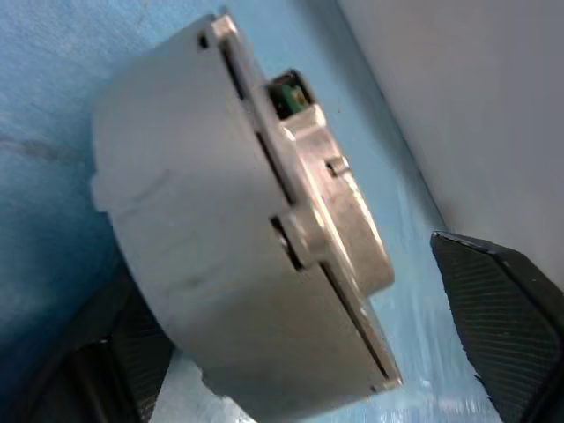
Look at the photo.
Input: Determine whether the spot at pixel [229, 64] is positioned at a distance of less than 13 cm from the camera. Reply YES or NO.
Output: YES.
Input: The spot at pixel [213, 278] is less than 10 cm from camera, true? Reply YES or NO.
Output: YES.
Input: What's the z-distance of the spot at pixel [330, 152] from the camera in cm? Number only.
Output: 7.1
Input: Along the viewing direction, how far away is the spot at pixel [288, 216] in cm? Number only.
Output: 5.9
